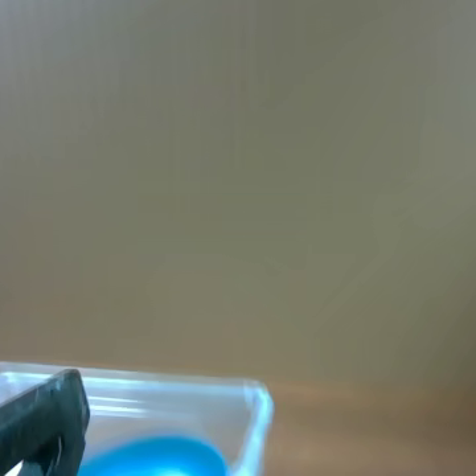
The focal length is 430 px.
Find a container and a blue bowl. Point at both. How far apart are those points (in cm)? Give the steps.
Container: at (214, 410), depth ≈ 53.3 cm
Blue bowl: at (161, 455), depth ≈ 52.9 cm
Difference across the image ≈ 8.5 cm
Depth difference = 53.3 - 52.9 = 0.4 cm
Distance = √(difference across the image² + depth difference²) = √(8.5² + 0.4²) = 8.5 cm
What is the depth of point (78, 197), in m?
0.710
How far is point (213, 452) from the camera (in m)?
0.508
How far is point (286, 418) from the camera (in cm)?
67.5
